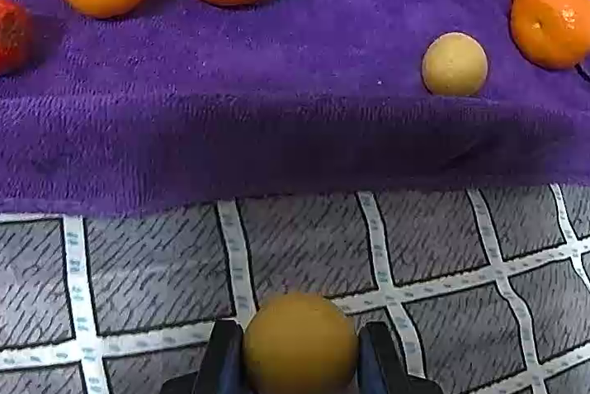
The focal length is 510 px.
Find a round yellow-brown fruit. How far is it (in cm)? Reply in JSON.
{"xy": [300, 345], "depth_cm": 10.6}
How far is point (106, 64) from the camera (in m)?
0.143
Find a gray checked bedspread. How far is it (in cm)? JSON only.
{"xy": [20, 296], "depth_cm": 11.2}
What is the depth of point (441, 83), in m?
0.166
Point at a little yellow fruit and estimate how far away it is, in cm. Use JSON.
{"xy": [455, 62], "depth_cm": 16.3}
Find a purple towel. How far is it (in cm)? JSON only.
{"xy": [185, 130], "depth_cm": 11.1}
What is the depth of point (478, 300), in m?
0.151
